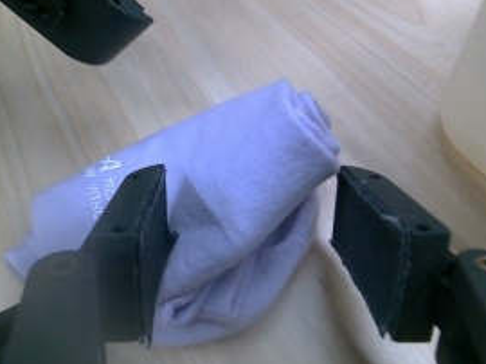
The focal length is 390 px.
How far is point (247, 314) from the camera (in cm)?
10.9
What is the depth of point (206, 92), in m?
0.16
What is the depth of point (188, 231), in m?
0.09
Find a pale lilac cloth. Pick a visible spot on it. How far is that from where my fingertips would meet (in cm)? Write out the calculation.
Where the fingertips would meet: at (247, 202), depth ~ 11.2 cm
Pale lilac cloth: at (247, 155), depth ~ 9.0 cm
Ahead = object depth - fingertip depth = 9.0 - 11.2 = -2.2 cm
Right of the fingertips ~ -0.2 cm
Down from the fingertips ~ -1.2 cm
Distance = sqrt(ahead**2 + right**2 + down**2) = sqrt((-2.2)**2 + (-0.2)**2 + (-1.2)**2) = 2.5 cm
